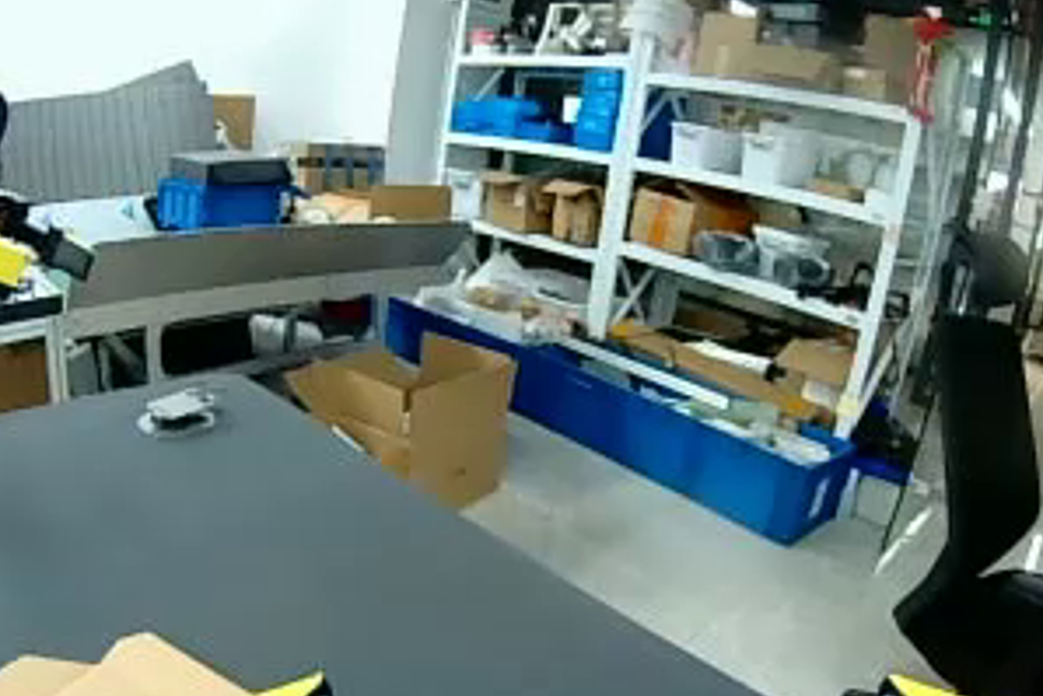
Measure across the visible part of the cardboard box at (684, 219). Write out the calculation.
Actual size ~ 42.6 cm
Endpoints: (636, 209), (742, 233)
Apparent size = sqrt((742 - 636)**2 + (233 - 209)**2) = 109 px
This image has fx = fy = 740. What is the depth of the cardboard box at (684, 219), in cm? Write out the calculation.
Depth = focal length * actual size / apparent size = 740 * 42.6 / 109 = 289.2 cm
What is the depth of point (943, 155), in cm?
231.0
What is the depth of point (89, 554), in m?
0.473
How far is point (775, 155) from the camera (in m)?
2.454
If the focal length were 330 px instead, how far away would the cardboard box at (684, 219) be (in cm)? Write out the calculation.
Depth = focal length * actual size / apparent size = 330 * 42.6 / 109 = 129.0 cm
